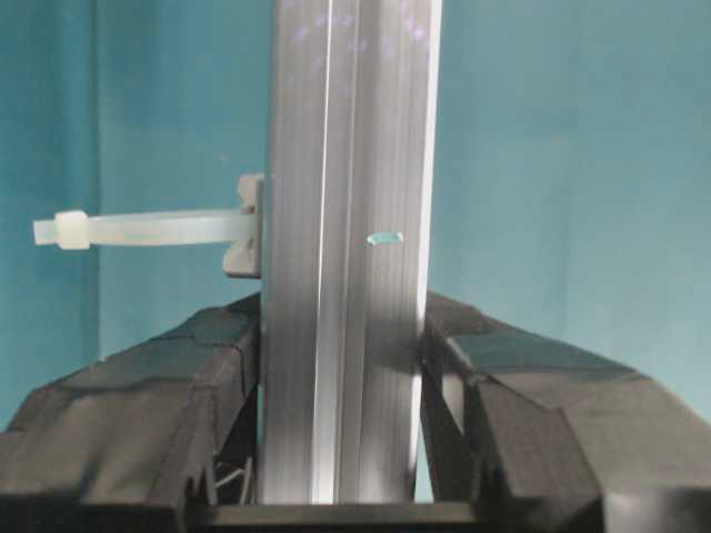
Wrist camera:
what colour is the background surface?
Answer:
teal blue
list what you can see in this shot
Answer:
A long metal bar, a whitish cable tie with a small light-coloured clip, and two dark gripper fingers against a plain backdrop.
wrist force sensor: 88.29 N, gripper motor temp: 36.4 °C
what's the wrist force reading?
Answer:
The wrist force sensor reads 88.29 N.
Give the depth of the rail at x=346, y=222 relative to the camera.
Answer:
approx. 11.8 cm
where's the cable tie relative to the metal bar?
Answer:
The cable tie sticks out to the left of the metal bar.
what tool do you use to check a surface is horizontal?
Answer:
a spirit level
